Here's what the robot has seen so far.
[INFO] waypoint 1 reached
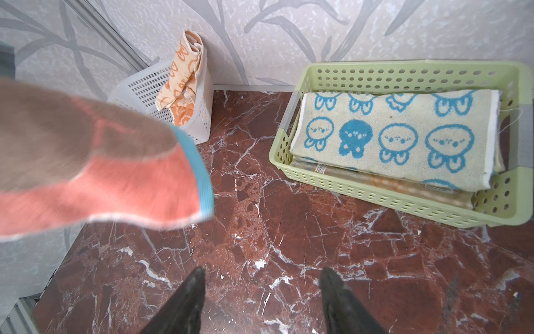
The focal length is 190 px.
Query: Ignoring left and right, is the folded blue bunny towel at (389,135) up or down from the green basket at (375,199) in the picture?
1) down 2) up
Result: 2
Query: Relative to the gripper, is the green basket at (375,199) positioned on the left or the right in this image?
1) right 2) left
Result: 1
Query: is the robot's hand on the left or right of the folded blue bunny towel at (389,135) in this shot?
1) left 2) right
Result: 1
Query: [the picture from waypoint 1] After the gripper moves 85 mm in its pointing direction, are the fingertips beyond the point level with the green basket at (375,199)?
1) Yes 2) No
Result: 2
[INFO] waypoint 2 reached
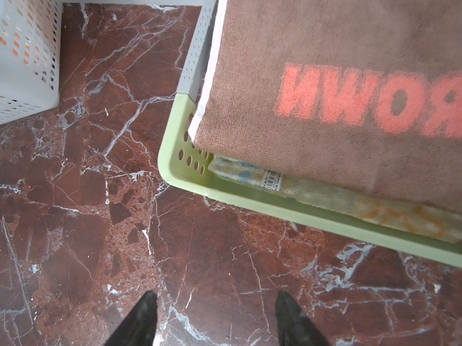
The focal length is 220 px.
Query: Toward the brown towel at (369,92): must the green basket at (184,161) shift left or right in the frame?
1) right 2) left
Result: 1
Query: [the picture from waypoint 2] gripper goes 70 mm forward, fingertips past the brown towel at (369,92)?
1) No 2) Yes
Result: 1
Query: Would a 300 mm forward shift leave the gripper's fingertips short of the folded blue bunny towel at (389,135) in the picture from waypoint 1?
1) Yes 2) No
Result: 2
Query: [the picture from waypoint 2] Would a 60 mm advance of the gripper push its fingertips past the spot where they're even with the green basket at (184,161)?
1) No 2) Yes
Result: 1
